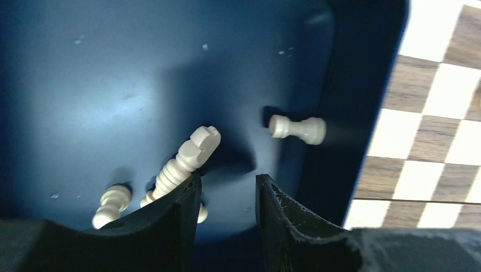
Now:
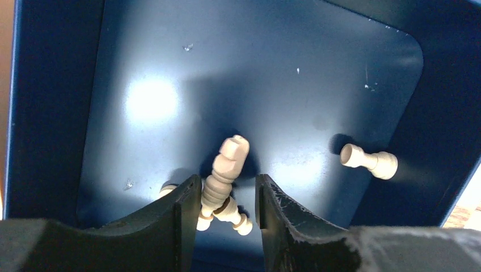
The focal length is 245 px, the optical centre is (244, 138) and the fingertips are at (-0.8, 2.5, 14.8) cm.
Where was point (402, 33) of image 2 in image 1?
out of view
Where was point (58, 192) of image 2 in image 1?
out of view
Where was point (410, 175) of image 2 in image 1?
[340, 137]
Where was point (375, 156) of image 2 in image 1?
[303, 123]
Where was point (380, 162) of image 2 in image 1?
[309, 128]
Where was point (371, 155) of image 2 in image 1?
[299, 123]
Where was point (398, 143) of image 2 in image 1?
[326, 107]
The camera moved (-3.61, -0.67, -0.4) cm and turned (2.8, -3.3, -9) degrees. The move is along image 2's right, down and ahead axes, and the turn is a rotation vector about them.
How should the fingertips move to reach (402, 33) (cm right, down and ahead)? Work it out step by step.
Same point in image 1: out of view, so can't triangulate
Depth by eye ≈ 13.9 cm
Right of the camera = (x − centre x) × depth / focal length = (402 − 244) × 13.9 / 245 = 9.0 cm
Down from the camera = (y − centre y) × depth / focal length = (33 − 138) × 13.9 / 245 = -6.0 cm
From the fingertips = (right, down, depth) − fingertips = (9.0, -6.0, 13.9) − (-0.8, 2.5, 14.8) = (9.8, -8.5, -0.9) cm
Is that point where the fingertips would close? no
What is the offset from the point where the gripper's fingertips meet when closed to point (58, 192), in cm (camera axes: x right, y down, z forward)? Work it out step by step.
Same point in image 1: out of view, so can't triangulate
Depth by eye ≈ 13.0 cm
Right of the camera = (x − centre x) × depth / focal length = (58 − 244) × 13.0 / 245 = -9.9 cm
Down from the camera = (y − centre y) × depth / focal length = (192 − 138) × 13.0 / 245 = 2.9 cm
From the fingertips = (right, down, depth) − fingertips = (-9.9, 2.9, 13.0) − (-0.8, 2.5, 14.8) = (-9.1, 0.4, -1.8) cm
Is that point where the fingertips would close? no
